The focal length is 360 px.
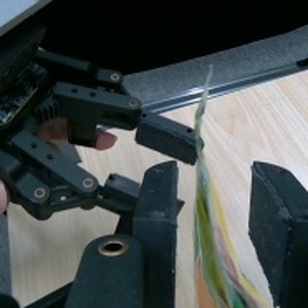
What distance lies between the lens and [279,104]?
39.0 centimetres

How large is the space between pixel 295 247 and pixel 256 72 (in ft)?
4.380

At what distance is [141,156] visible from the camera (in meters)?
0.371

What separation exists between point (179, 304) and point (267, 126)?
0.667 feet

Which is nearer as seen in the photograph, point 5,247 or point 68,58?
point 68,58

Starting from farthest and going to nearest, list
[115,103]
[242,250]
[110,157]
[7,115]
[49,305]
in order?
[110,157]
[242,250]
[115,103]
[7,115]
[49,305]

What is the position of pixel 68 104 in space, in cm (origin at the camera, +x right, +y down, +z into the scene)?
(-4.8, -2.7, 20.9)

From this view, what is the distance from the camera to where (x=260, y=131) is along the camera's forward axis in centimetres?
37.0

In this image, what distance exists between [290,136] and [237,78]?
39.26 inches

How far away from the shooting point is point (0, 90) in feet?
0.584

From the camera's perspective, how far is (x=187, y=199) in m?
0.329

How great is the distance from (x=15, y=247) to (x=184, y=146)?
0.653ft

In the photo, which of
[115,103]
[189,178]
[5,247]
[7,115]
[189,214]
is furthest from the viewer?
[5,247]

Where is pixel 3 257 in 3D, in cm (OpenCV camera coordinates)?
(-41.4, 28.9, 102.0)

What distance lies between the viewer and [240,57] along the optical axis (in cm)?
138.1

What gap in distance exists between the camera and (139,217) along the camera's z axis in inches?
3.01

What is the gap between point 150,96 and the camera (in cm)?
132.1

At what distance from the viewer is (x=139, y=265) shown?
0.215 feet

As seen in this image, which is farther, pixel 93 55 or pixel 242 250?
pixel 93 55

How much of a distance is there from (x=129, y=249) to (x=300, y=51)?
1.468 metres

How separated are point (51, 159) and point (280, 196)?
12.4 centimetres

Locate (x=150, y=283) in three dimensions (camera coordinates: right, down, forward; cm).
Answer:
(-0.1, 2.8, 7.6)

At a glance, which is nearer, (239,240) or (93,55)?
(239,240)
